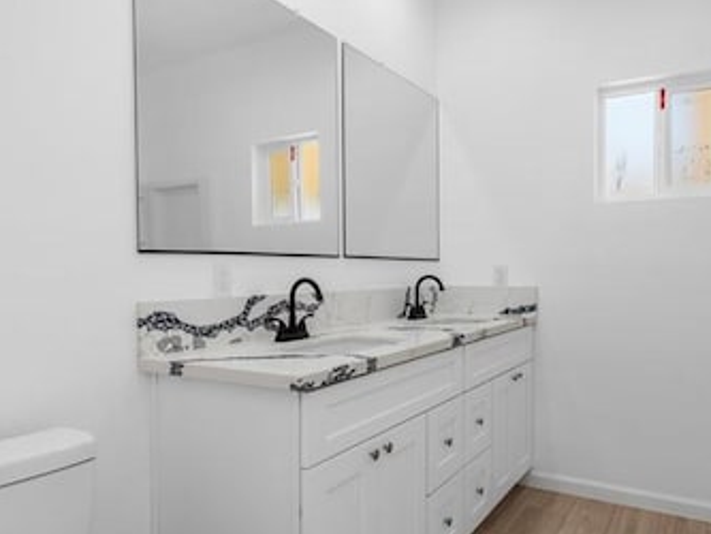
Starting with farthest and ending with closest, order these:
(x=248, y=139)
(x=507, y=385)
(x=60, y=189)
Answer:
(x=507, y=385), (x=248, y=139), (x=60, y=189)

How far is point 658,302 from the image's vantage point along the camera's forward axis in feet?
7.59

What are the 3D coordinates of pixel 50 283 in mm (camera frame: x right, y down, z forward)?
(-711, 40, 1348)

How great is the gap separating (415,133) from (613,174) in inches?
39.7

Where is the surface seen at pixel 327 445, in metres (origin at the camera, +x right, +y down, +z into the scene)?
(-0.06, 0.43, 1.30)

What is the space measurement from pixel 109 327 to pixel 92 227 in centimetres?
26

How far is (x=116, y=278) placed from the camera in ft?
4.89

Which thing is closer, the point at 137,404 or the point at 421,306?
the point at 137,404

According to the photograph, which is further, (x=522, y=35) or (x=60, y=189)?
(x=522, y=35)

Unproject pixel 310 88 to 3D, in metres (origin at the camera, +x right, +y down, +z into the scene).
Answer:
(-0.16, -0.70, 2.15)

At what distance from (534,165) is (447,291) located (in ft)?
2.59

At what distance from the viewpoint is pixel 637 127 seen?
247 cm

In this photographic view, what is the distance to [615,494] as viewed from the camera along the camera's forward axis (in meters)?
2.41

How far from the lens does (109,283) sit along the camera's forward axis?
147 cm

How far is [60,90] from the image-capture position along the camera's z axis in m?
1.38

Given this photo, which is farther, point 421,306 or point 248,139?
point 421,306

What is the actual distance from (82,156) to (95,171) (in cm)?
5

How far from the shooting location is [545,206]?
2593 millimetres

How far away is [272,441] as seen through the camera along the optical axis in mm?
1270

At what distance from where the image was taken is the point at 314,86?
7.11 ft

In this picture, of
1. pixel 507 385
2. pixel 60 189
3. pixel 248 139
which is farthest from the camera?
pixel 507 385

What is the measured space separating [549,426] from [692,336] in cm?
80

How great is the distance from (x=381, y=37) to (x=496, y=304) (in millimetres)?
1407
